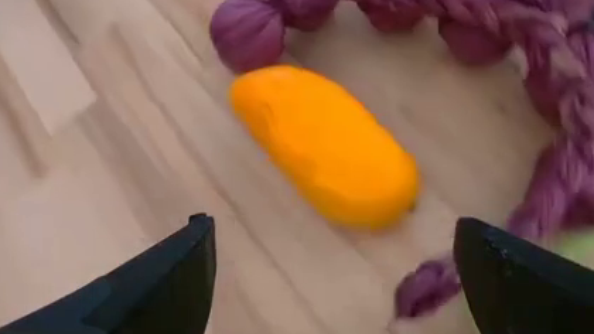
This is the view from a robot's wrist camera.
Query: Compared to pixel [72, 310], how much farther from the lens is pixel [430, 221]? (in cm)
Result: approximately 19.1 centimetres
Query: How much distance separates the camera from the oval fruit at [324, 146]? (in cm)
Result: approximately 22.6 centimetres
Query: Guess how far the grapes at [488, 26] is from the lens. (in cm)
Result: approximately 23.6 centimetres
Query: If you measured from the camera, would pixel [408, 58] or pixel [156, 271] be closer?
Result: pixel [156, 271]
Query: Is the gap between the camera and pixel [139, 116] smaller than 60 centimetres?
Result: yes
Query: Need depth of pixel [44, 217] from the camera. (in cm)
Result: approximately 28.5 centimetres
